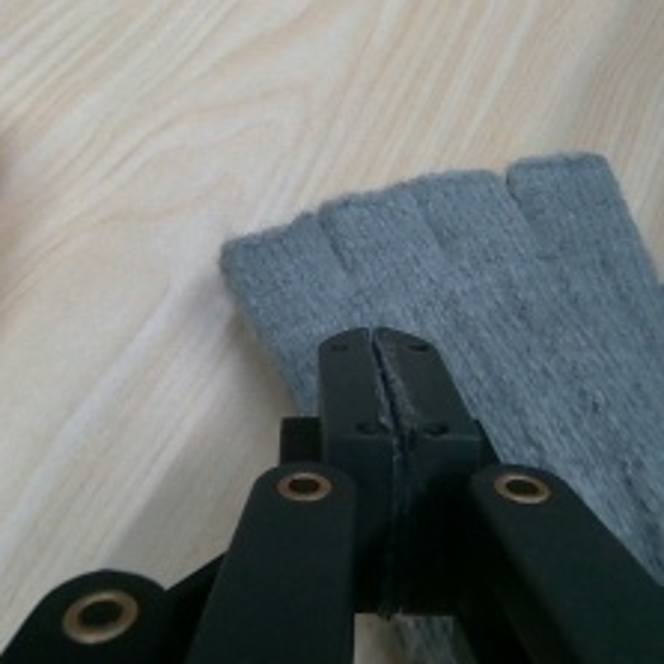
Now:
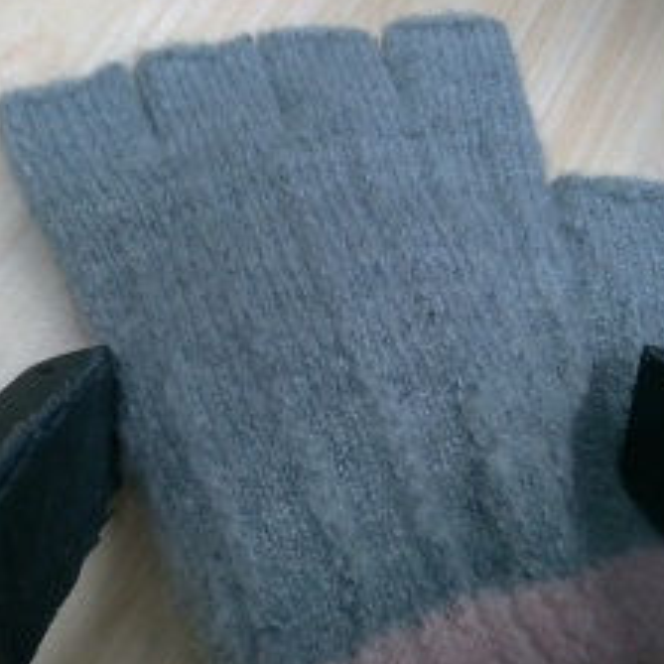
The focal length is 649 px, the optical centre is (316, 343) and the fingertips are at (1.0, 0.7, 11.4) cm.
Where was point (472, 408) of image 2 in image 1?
[640, 481]
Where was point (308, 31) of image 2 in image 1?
[447, 176]
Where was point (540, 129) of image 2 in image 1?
[646, 244]
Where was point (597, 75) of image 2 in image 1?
out of view
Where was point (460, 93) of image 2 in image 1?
[578, 220]
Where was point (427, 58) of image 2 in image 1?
[547, 192]
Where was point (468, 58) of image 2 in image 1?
[581, 189]
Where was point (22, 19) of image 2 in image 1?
[208, 167]
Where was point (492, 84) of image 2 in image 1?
[604, 210]
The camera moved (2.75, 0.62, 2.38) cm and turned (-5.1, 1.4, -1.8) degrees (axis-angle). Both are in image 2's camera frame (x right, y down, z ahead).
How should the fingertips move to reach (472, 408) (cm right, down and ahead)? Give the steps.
Match in image 1: (640, 481)
Lens distortion: small
Corrected for the turn = (640, 481) rotated by (5.1, -1.4, 1.8) degrees = (612, 430)
Shift in x = 612 − 472 = 140 px
Pixels from centre = 612 − 316 = 296 px
Depth = (focal length × move right − pixels from centre × move ahead) ÷ shift = (649 × 2.75 − 296 × 2.38) ÷ 140 = (1784.75 − 704.48) ÷ 140 = 1080.27 ÷ 140 = 7.7 cm
Right of the camera = (x − centre x) × depth ÷ focal length = (472 − 316) × 7.7 ÷ 649 = 1.9 cm
Down from the camera = (y − centre y) × depth ÷ focal length = (408 − 343) × 7.7 ÷ 649 = 0.8 cm
Offset = (right, down, depth) − fingertips = (1.9, 0.8, 7.7) − (1.0, 0.7, 11.4) = (0.9, 0.1, -3.7) cm
If I closed now, would that point be between the fingertips? maybe
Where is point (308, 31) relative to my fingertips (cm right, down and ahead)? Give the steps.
Match in image 1: (447, 176)
Lens distortion: small
Corrected for the turn = (447, 176) rotated by (5.1, -1.4, 1.8) degrees = (440, 118)
Shift in x = 440 − 308 = 132 px
Pixels from centre = 440 − 316 = 124 px
Depth = (focal length × move right − pixels from centre × move ahead) ÷ shift = (649 × 2.75 − 124 × 2.38) ÷ 132 = (1784.75 − 295.12) ÷ 132 = 1489.63 ÷ 132 = 11.3 cm
Right of the camera = (x − centre x) × depth ÷ focal length = (308 − 316) × 11.3 ÷ 649 = -0.1 cm
Down from the camera = (y − centre y) × depth ÷ focal length = (31 − 343) × 11.3 ÷ 649 = -5.4 cm
Offset = (right, down, depth) − fingertips = (-0.1, -5.4, 11.3) − (1.0, 0.7, 11.4) = (-1.1, -6.1, -0.1) cm
If I closed now, would that point be between the fingertips? no
